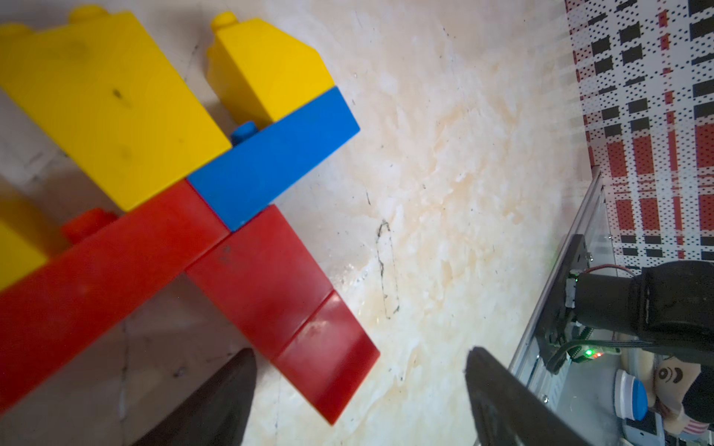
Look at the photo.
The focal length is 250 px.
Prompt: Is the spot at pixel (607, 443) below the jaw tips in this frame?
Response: yes

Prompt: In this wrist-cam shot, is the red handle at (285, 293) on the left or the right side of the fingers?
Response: left

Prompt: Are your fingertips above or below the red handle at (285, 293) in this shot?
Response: below

